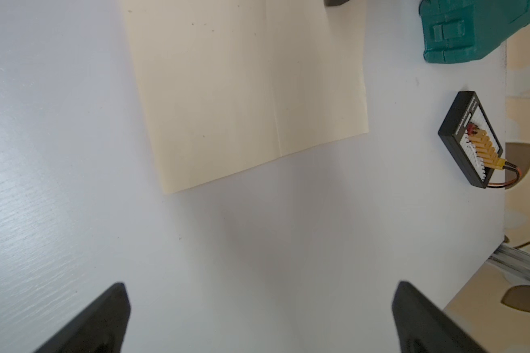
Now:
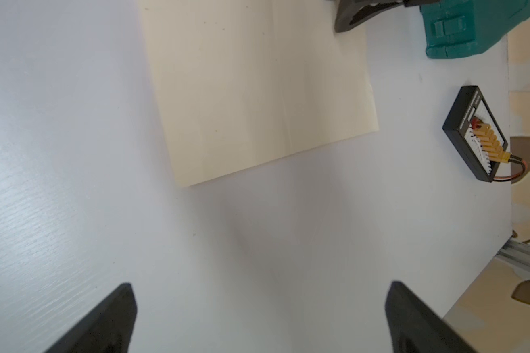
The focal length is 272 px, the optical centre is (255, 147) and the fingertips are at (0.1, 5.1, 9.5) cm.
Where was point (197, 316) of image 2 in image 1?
[189, 318]
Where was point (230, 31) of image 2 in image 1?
[220, 30]
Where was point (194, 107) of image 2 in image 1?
[181, 110]
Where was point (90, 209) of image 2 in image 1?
[72, 212]
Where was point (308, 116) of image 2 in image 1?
[302, 117]
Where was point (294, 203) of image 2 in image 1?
[286, 206]
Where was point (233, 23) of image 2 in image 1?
[224, 22]
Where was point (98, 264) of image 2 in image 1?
[80, 268]
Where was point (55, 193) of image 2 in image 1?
[34, 195]
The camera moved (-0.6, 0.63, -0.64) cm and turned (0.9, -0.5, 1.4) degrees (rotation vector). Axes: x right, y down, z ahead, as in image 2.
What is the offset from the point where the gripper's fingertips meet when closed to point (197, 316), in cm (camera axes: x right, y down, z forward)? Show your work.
Match in image 1: (189, 318)
Lens distortion: small, but non-square pixels can throw off triangulation
Depth: about 23.6 cm
Right of the camera: about -5.1 cm
Down from the camera: about 13.7 cm
Offset = (right, down, depth) - fingertips = (-5.1, 13.7, 23.6) - (0.1, 5.1, 9.5) = (-5.2, 8.6, 14.1) cm
Is that point where the fingertips would close? no
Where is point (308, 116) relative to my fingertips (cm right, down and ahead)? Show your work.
Match in image 1: (302, 117)
Lens distortion: small
With the camera's turn undone = (302, 117) rotated by (-0.9, 0.5, -1.4) degrees = (304, 120)
Shift in x = 304 - 308 = -4 px, too small to triangulate
Depth: about 26.7 cm
Right of the camera = (x - centre x) * depth / focal length = (308 - 255) * 26.7 / 272 = 5.2 cm
Down from the camera = (y - centre y) * depth / focal length = (116 - 147) * 26.7 / 272 = -3.0 cm
Offset = (right, down, depth) - fingertips = (5.2, -3.0, 26.7) - (0.1, 5.1, 9.5) = (5.1, -8.1, 17.2) cm
Is that point where the fingertips would close? no
